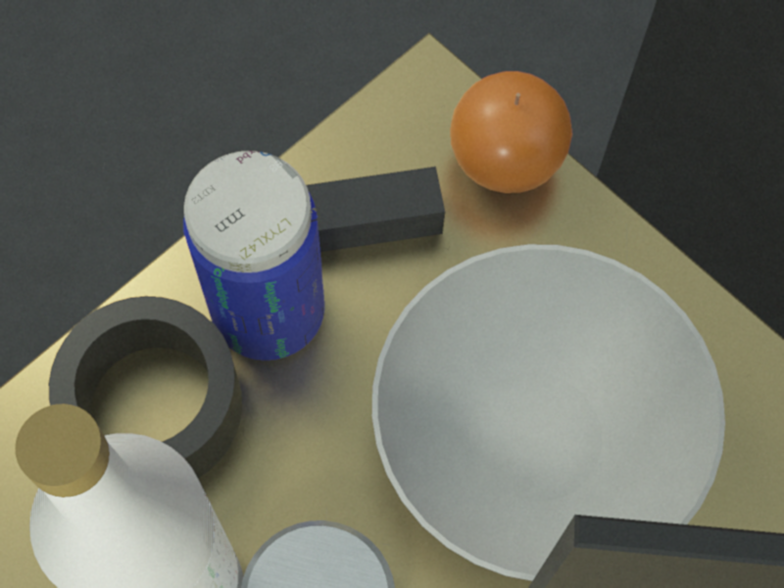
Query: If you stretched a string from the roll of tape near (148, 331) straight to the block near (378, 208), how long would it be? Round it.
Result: 6 inches
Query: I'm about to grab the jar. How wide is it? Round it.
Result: 3 inches
